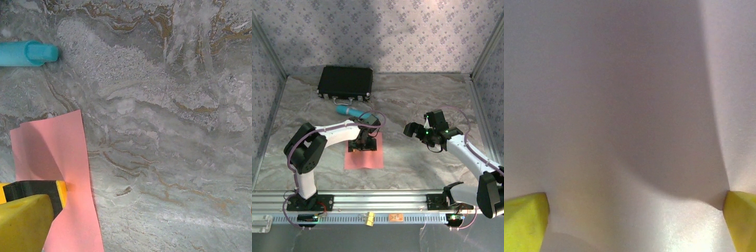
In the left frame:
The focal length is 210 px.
The teal cylinder located at (19, 53) — how much sideways and how much up or down to line up? Report lengths in cm. Format: JSON Positive means right and down.
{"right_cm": -16.7, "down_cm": -4.5}

Along the approach axis, how far is the teal cylinder located at (19, 53) ahead of the jaws? Report lengths in cm. Format: JSON
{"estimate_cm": 20.5}

